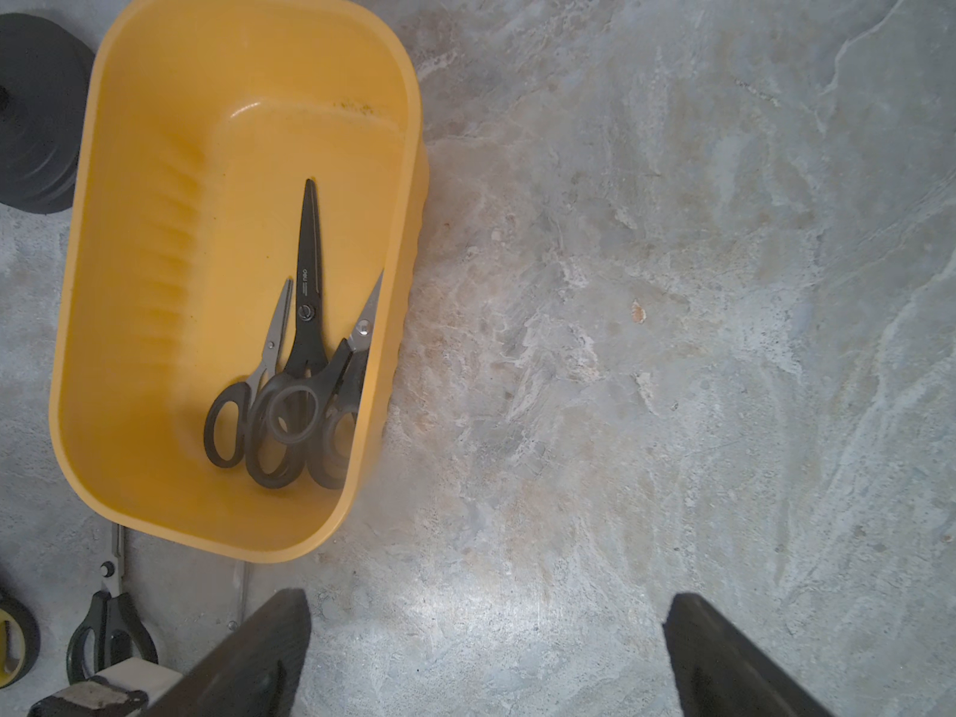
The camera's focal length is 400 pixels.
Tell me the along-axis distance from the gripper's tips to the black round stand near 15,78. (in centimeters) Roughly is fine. 24 cm more.
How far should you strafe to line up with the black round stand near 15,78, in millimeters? Estimate: 299 mm to the left.
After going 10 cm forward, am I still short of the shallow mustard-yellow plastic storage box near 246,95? yes
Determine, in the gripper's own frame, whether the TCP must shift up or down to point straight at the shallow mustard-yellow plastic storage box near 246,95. It's up in the gripper's frame.
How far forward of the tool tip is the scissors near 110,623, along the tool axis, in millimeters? 111 mm along the approach axis.
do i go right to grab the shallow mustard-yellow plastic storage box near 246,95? no
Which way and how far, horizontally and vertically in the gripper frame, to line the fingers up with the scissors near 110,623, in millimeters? Go 257 mm to the left and 173 mm down.
